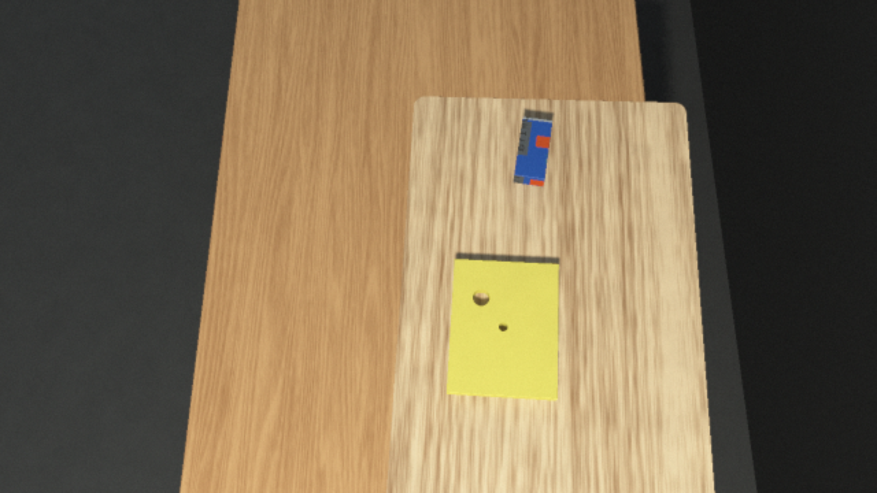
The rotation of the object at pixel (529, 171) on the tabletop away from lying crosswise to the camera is 80°.
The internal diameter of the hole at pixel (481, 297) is 21mm.
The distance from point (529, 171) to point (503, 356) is 244mm.
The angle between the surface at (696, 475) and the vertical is 90°.
